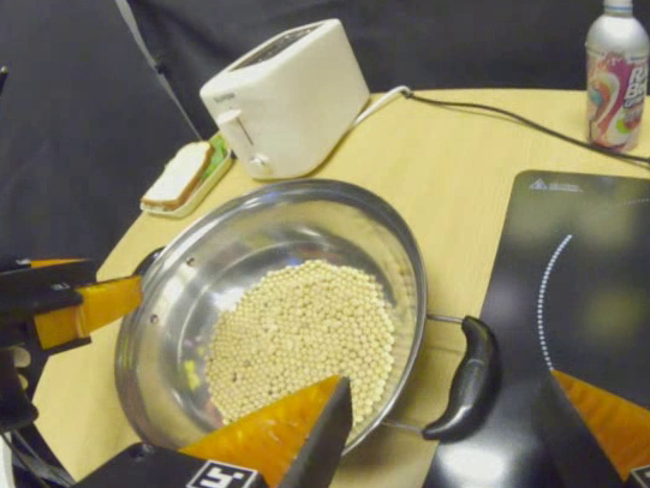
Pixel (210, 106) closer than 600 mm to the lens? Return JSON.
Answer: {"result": true}
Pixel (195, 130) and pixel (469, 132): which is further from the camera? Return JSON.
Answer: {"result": "pixel (195, 130)"}
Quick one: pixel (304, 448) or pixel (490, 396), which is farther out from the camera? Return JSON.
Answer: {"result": "pixel (490, 396)"}
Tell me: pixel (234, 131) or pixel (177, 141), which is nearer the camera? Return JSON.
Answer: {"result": "pixel (234, 131)"}
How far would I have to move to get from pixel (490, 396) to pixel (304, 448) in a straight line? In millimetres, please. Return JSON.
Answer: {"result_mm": 129}
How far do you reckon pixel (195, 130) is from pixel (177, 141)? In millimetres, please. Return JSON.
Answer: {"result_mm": 68}
